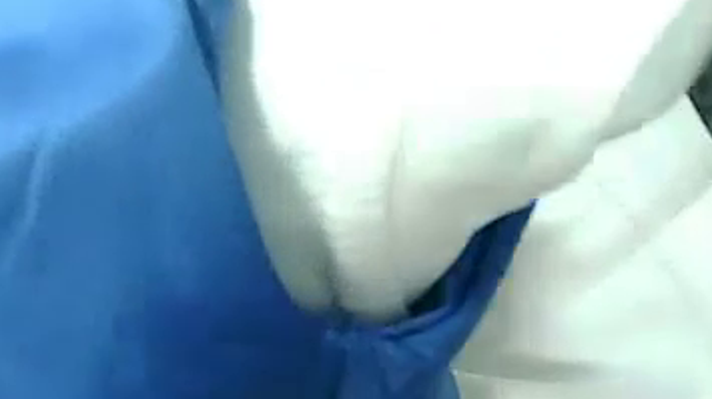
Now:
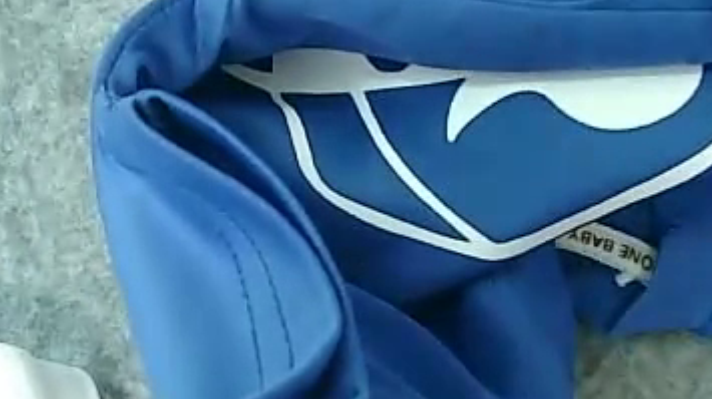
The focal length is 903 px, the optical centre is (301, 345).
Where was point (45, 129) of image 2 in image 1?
out of view
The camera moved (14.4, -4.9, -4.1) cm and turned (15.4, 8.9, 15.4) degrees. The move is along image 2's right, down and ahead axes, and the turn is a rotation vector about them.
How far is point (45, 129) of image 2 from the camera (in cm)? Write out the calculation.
Same point in image 1: out of view, so can't triangulate
Estimated depth ≈ 26.7 cm
